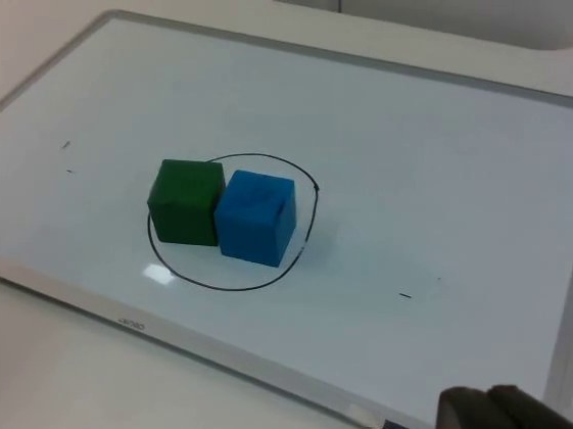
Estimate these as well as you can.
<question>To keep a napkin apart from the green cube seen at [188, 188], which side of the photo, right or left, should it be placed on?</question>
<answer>right</answer>
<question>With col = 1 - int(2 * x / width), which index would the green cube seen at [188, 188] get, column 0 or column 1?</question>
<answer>column 1</answer>
